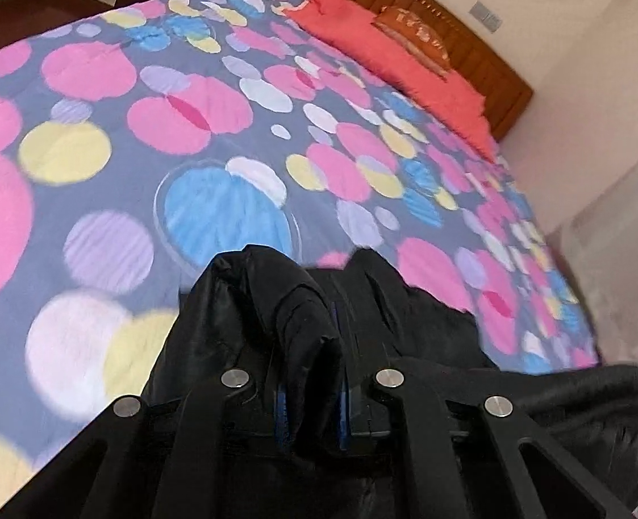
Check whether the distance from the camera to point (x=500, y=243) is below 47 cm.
No
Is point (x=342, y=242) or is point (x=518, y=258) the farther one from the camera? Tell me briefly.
Point (x=518, y=258).
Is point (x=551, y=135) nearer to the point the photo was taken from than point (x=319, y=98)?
No
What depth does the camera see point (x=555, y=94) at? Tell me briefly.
It's 125.7 cm away.
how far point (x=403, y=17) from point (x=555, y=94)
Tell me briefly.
Roughly 87.3 cm in a straight line.
